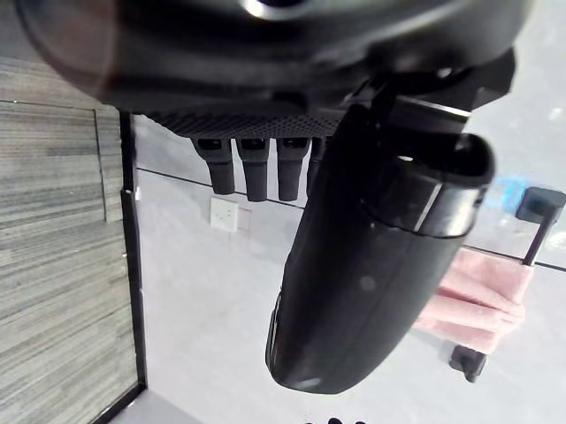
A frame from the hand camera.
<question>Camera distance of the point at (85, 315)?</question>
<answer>856 millimeters</answer>
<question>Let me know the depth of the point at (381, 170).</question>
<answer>46 millimeters</answer>
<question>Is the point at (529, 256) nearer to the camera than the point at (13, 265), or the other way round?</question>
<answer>the point at (529, 256)</answer>
